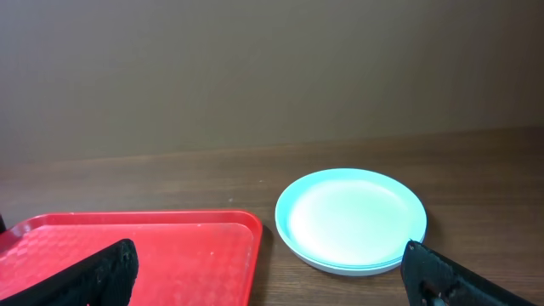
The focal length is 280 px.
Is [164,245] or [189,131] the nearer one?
[164,245]

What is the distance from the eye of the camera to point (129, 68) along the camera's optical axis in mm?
592

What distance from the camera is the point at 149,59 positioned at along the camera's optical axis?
0.580 meters

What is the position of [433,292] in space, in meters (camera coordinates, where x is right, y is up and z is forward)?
(0.047, -0.040, 0.078)

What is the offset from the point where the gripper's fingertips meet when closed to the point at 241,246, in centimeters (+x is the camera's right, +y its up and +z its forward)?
(-3.5, -8.6, 25.9)

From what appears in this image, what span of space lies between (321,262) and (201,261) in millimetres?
147

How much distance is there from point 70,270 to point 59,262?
39.5 centimetres

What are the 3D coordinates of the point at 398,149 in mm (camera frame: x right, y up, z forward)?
(251, 5, 536)

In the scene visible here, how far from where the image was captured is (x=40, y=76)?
2.046ft

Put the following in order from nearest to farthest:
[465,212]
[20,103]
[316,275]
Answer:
1. [316,275]
2. [465,212]
3. [20,103]

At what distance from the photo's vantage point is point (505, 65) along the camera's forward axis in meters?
0.511

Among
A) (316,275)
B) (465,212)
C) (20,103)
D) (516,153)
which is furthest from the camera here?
(20,103)

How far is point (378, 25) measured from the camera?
50.5cm

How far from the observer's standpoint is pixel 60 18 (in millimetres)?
562

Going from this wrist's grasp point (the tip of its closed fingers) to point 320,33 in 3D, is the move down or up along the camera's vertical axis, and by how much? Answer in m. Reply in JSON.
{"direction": "up", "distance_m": 0.260}

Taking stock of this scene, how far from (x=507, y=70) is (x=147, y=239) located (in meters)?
0.690

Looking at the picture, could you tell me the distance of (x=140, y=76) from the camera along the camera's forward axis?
1.959 feet

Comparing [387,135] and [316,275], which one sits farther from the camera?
[387,135]

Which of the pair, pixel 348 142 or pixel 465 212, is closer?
pixel 465 212

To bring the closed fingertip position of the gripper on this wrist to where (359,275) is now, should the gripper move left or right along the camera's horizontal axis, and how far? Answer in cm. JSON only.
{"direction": "right", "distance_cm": 9.5}

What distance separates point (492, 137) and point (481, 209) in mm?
253

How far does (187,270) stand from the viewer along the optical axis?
1.072 ft

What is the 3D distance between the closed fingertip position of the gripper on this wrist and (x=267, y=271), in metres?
0.242

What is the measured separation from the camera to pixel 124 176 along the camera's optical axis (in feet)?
1.930

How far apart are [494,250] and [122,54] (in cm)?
70.0

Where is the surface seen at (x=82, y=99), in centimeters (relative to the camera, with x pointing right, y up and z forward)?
(-43.7, 12.3, 63.7)

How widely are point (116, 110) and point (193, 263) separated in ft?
1.530
